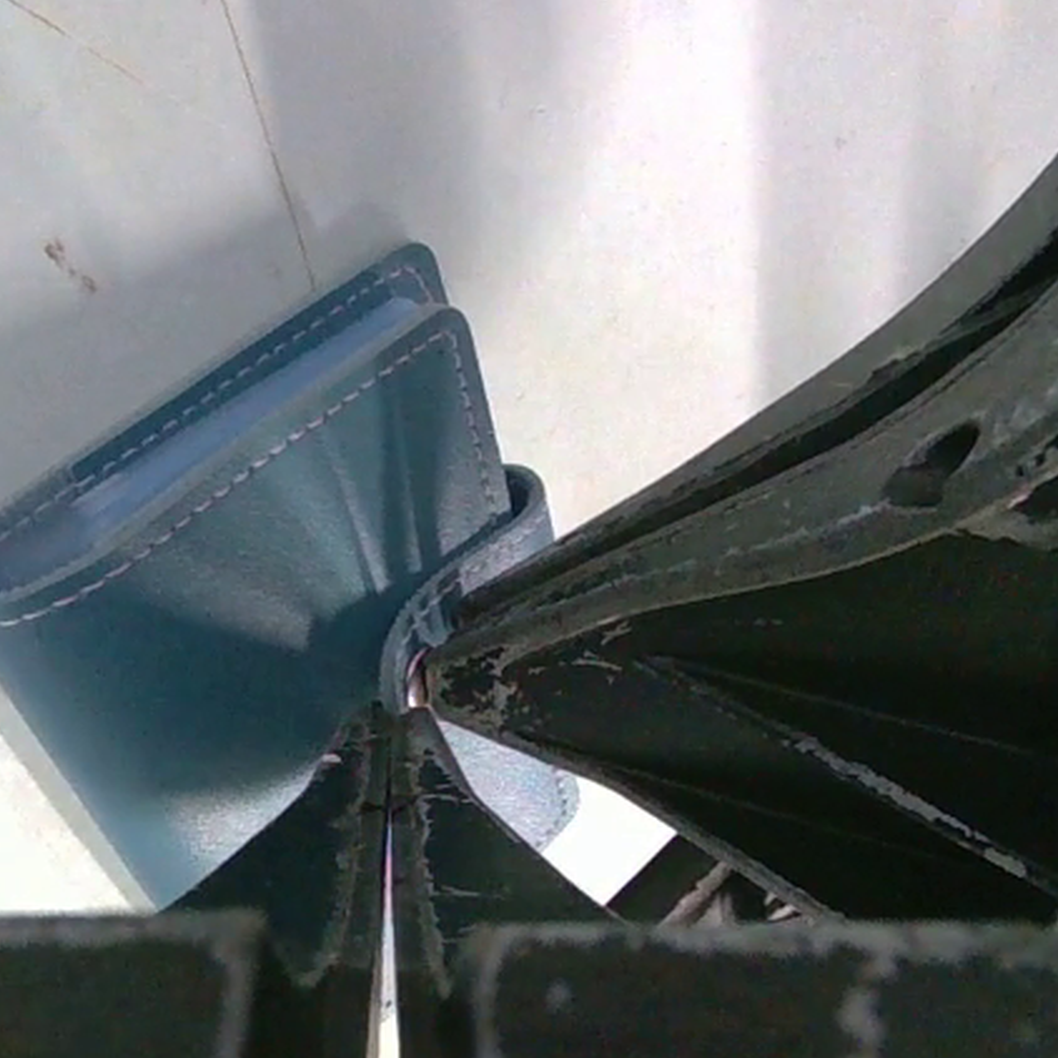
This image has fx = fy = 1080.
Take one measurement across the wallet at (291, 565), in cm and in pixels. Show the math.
True size ~ 7.2 cm
Opposite edges: (38, 735), (492, 432)
Apparent size = sqrt((492 - 38)**2 + (735 - 432)**2) = 546 px
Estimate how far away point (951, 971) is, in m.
0.03
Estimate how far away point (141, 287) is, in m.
0.13
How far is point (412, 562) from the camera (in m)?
0.15
